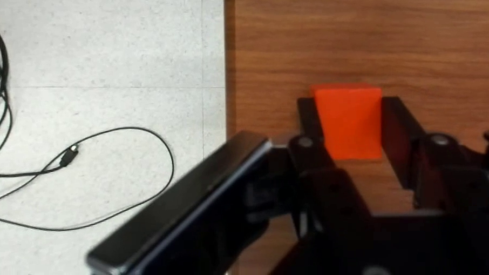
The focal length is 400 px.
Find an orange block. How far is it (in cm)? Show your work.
Position in the image: (348, 101)
Endpoints: (346, 84), (347, 159)
Apparent span = √((347 - 346)² + (159 - 84)²) = 75 px
Physical span ≈ 3.2 cm
Distance from the camera = focal length × physical span / apparent span = 400 × 3.2 / 75 = 17.1 cm
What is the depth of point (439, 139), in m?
0.13
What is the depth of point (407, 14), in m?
0.20
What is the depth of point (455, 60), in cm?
19.9
